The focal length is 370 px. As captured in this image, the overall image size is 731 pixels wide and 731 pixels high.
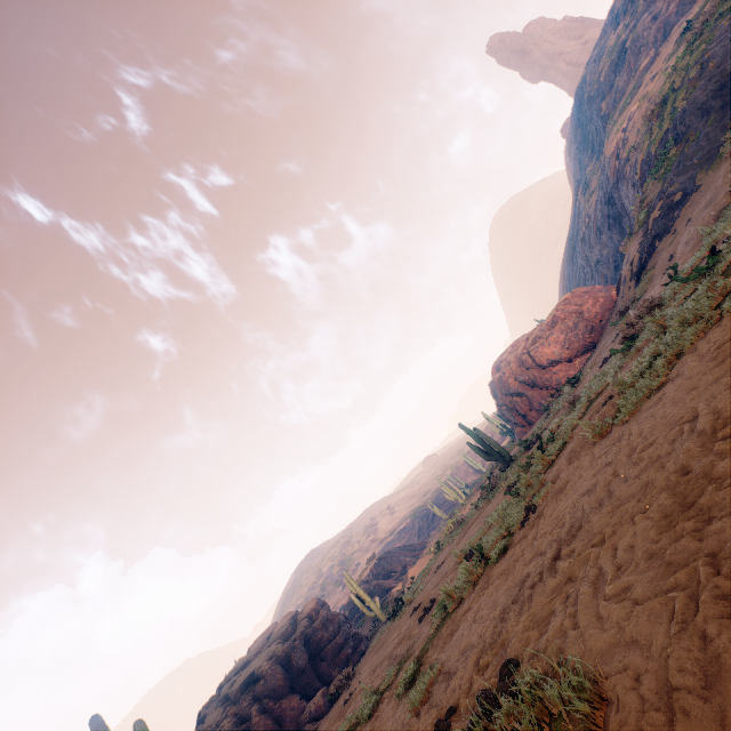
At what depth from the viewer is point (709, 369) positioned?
3771 mm

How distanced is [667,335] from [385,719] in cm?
760

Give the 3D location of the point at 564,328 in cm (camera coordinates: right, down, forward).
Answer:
(1212, -226, 2223)

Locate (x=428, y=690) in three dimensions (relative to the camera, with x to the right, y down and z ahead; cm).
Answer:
(83, 424, 477)

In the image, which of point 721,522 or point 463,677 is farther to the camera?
point 463,677

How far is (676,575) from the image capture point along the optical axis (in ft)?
6.66

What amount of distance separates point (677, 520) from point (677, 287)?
30.0 ft

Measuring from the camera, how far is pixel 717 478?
238 centimetres

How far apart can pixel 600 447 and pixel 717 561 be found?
398cm

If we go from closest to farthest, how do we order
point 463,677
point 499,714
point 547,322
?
point 499,714 < point 463,677 < point 547,322

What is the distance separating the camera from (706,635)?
163 cm

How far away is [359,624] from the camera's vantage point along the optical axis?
2988 centimetres

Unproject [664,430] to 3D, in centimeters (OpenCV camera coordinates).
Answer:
(308, 67, 377)

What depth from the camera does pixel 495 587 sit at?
5297 mm

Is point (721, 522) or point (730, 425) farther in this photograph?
point (730, 425)

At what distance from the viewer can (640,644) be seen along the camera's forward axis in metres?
1.96

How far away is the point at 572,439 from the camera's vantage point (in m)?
8.05

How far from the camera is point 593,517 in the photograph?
12.3 feet

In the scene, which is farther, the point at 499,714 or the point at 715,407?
the point at 715,407

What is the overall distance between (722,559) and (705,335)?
13.4 feet

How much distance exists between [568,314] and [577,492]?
20.6 metres

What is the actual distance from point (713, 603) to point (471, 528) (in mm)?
12859

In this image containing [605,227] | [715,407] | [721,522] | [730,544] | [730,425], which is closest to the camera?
[730,544]
